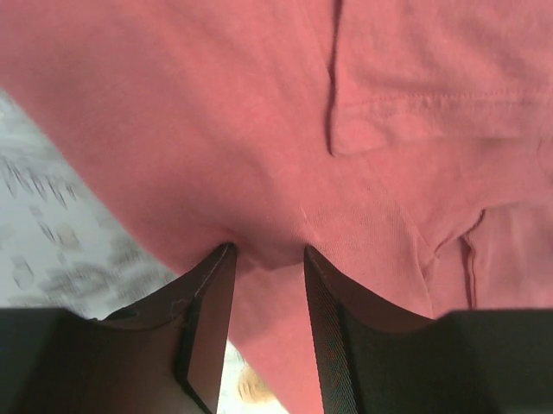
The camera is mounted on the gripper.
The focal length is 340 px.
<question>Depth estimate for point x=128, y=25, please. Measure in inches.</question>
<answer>4</answer>
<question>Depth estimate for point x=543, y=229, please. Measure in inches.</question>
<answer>8</answer>
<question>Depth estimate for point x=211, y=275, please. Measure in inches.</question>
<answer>4</answer>
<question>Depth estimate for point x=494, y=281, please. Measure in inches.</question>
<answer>9</answer>
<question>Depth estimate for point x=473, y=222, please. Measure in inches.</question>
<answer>7</answer>
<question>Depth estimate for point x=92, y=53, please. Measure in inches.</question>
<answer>4</answer>
